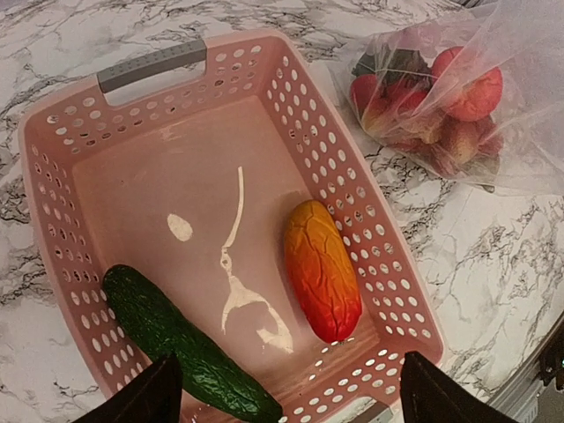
- gripper opening for the orange-red fruit at (x=318, y=263): 47mm
- the orange-red fruit at (x=318, y=263) distance from lens: 213mm
- longest side of the orange-red fruit at (x=318, y=263): 109mm
